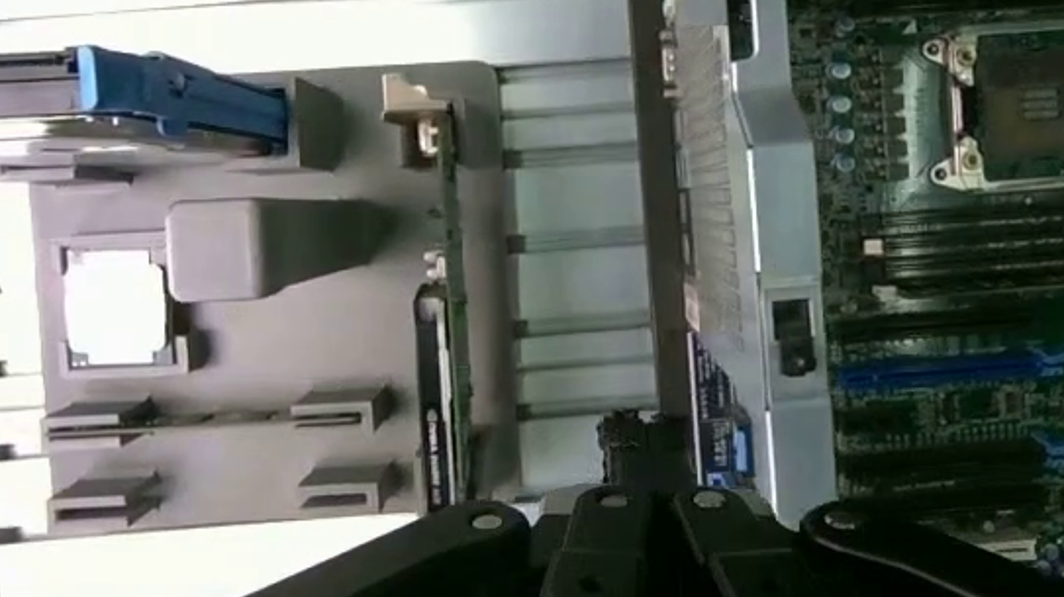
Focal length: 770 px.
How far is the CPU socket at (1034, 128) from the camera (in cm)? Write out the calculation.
True span: about 7.4 cm
Edges: (1028, 24), (1038, 187)
Span in the image = sqrt((1038 - 1028)^2 + (187 - 24)^2) = 163 px
Depth = focal length * true span / span in the image = 770 * 7.4 / 163 = 35.0 cm
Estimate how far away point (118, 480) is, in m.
0.352
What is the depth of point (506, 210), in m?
0.364
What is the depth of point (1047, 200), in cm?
34.8
